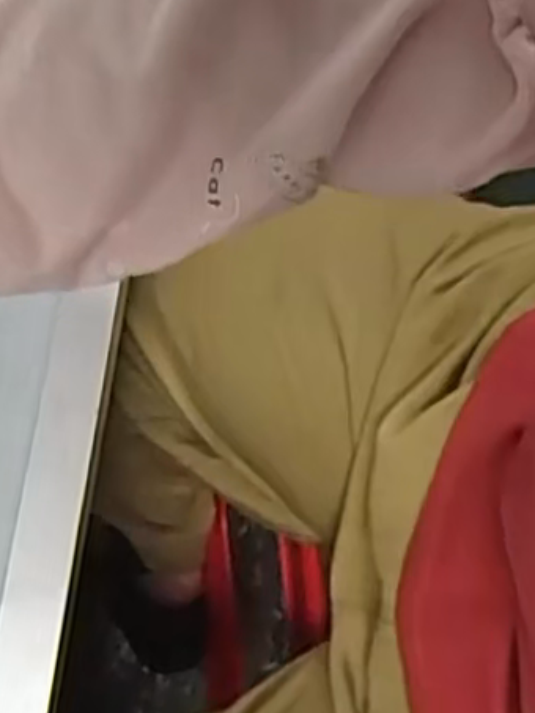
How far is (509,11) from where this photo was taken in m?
0.220

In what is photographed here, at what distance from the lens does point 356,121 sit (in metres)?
0.254

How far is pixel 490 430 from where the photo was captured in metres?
0.416

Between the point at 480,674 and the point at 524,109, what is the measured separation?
226 millimetres

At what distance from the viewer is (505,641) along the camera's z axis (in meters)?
0.377

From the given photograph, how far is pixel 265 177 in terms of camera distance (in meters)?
0.274

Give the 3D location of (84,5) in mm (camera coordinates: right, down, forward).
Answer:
(-51, -99, 264)

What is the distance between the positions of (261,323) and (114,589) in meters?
0.422

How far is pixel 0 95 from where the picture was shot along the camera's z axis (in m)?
0.276

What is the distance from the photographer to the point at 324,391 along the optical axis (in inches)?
19.43

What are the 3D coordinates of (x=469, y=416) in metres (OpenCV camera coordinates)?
(0.083, 0.023, 0.431)

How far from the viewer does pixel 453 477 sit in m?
0.420

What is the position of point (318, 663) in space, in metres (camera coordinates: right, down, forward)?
(0.022, 0.144, 0.500)

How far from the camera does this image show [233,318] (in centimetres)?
49.9
